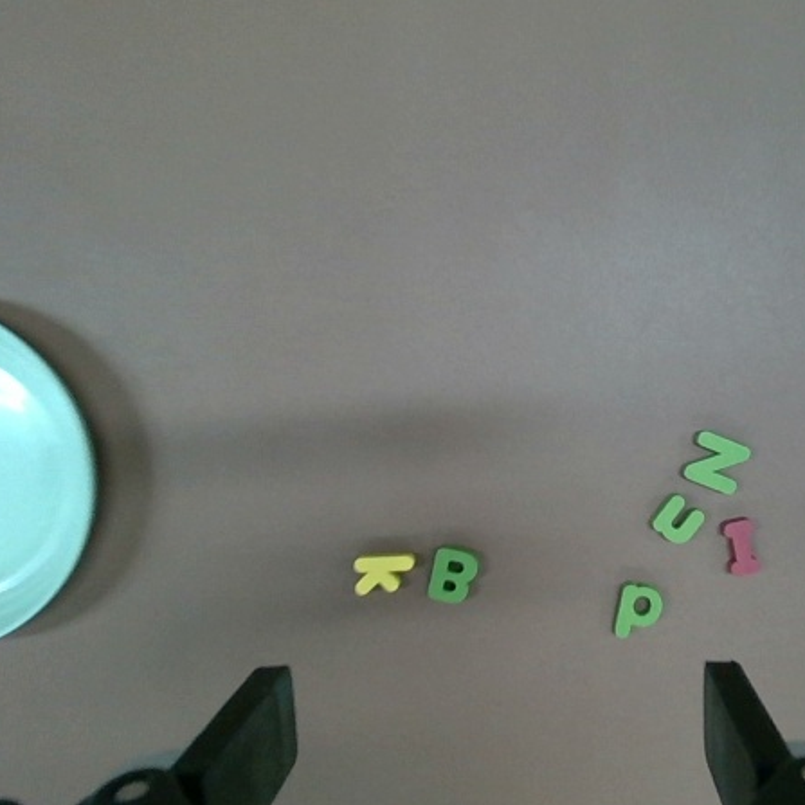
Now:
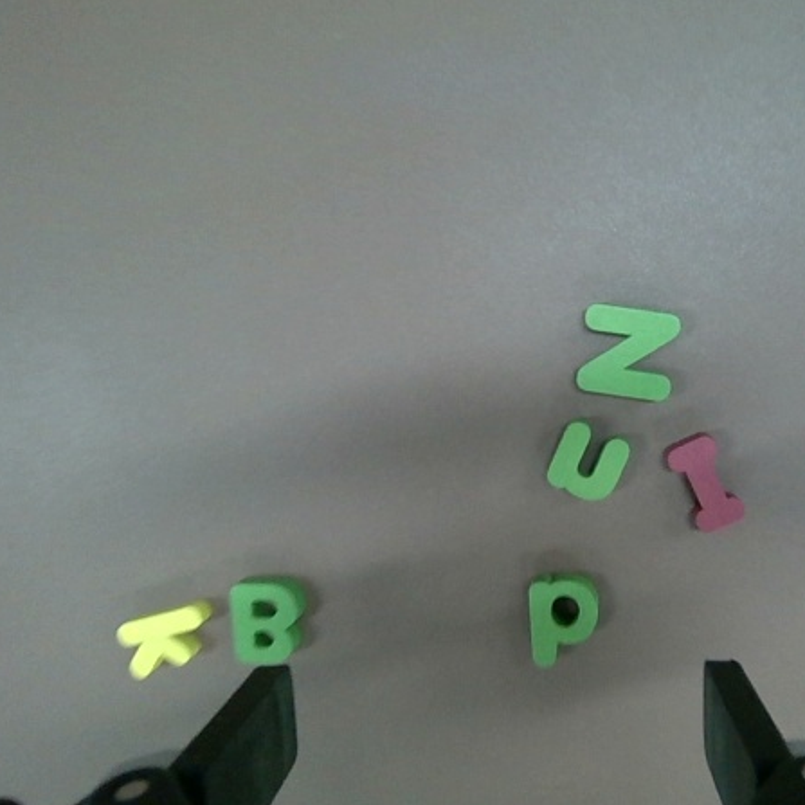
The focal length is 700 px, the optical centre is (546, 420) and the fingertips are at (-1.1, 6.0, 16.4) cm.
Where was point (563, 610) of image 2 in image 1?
[639, 605]
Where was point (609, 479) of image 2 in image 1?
[688, 533]
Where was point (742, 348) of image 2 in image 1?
[780, 474]
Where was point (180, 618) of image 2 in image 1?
[399, 562]
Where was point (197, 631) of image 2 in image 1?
[405, 572]
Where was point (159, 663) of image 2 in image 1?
[375, 588]
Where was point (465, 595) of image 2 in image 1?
[581, 583]
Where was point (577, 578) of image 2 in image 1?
[653, 587]
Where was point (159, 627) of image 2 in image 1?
[382, 565]
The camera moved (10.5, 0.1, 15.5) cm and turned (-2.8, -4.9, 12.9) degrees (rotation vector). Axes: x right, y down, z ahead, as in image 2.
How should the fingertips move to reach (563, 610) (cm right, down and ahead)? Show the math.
Match in image 1: (639, 605)
Lens distortion: small
Corrected for the turn = (639, 605) rotated by (2.8, 4.9, -12.9) degrees = (735, 540)
Shift in x = 735 - 563 = 172 px
Pixels from centre = 735 - 546 = 189 px
Depth = (focal length · move right - pixels from centre · move ahead) / shift = (700 · 10.5 - 189 · 15.5) / 172 = (7350 - 2929.5) / 172 = 4420.5 / 172 = 25.7 cm
Right of the camera = (x - centre x) · depth / focal length = (563 - 546) · 25.7 / 700 = 0.6 cm
Down from the camera = (y - centre y) · depth / focal length = (610 - 420) · 25.7 / 700 = 7.0 cm
Offset = (right, down, depth) - fingertips = (0.6, 7.0, 25.7) - (-1.1, 6.0, 16.4) = (1.7, 1.0, 9.3) cm
Between the fingers? no
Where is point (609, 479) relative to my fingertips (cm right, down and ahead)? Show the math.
Match in image 1: (688, 533)
Lens distortion: small
Corrected for the turn = (688, 533) rotated by (2.8, 4.9, -12.9) degrees = (769, 459)
Shift in x = 769 - 609 = 160 px
Pixels from centre = 769 - 546 = 223 px
Depth = (focal length · move right - pixels from centre · move ahead) / shift = (700 · 10.5 - 223 · 15.5) / 160 = (7350 - 3456.5) / 160 = 3893.5 / 160 = 24.3 cm
Right of the camera = (x - centre x) · depth / focal length = (609 - 546) · 24.3 / 700 = 2.2 cm
Down from the camera = (y - centre y) · depth / focal length = (479 - 420) · 24.3 / 700 = 2.0 cm
Offset = (right, down, depth) - fingertips = (2.2, 2.0, 24.3) - (-1.1, 6.0, 16.4) = (3.3, -4.0, 7.9) cm
Between the fingers? no
